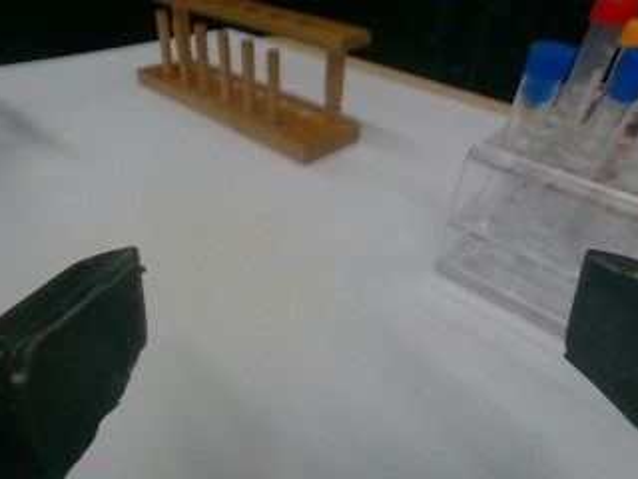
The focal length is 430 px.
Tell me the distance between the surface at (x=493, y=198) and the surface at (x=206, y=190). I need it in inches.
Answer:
roughly 7.1 in
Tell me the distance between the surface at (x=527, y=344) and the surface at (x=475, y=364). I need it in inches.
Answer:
roughly 1.2 in
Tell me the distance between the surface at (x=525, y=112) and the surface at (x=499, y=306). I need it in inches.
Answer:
roughly 3.7 in
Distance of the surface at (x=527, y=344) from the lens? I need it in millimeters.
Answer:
roughly 202 mm
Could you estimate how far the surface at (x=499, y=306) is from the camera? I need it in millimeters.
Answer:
roughly 221 mm
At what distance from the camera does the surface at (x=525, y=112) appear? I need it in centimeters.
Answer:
roughly 18.3 cm
